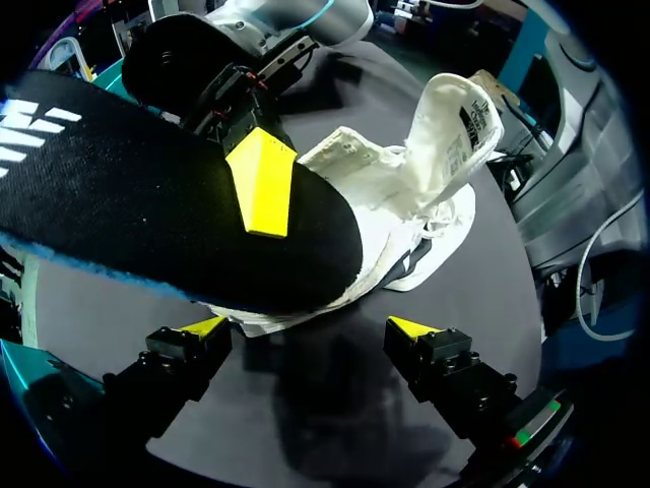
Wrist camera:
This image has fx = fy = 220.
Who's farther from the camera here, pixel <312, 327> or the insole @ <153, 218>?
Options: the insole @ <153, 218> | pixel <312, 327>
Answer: pixel <312, 327>
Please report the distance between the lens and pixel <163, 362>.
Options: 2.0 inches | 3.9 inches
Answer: 2.0 inches
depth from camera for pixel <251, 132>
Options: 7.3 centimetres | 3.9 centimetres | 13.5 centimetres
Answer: 7.3 centimetres
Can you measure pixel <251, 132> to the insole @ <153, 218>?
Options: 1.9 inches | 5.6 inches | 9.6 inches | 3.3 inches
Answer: 1.9 inches
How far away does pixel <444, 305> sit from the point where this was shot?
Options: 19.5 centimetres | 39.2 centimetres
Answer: 19.5 centimetres
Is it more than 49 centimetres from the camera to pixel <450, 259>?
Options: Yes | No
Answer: No
